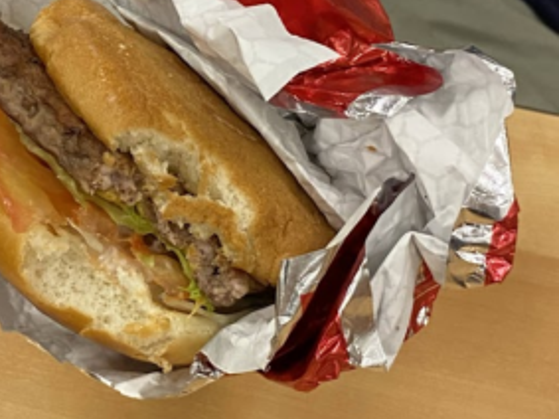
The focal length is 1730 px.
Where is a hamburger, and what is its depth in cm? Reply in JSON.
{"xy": [123, 186], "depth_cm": 50.8}
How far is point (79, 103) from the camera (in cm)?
50.9
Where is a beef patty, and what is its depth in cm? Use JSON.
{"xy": [87, 153], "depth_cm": 51.6}
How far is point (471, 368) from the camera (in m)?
0.562
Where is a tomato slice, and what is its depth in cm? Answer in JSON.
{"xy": [16, 170], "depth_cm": 53.3}
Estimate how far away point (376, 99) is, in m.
0.510
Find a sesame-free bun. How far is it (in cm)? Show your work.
Location: (176, 135)
Opposite edges: (46, 8), (299, 253)
Span in pixels = sqrt((299 - 46)^2 + (253 - 8)^2) = 352 px
True span ≈ 10.4 cm
Depth = focal length * true span / span in pixels = 1730 * 10.4 / 352 = 51.1 cm
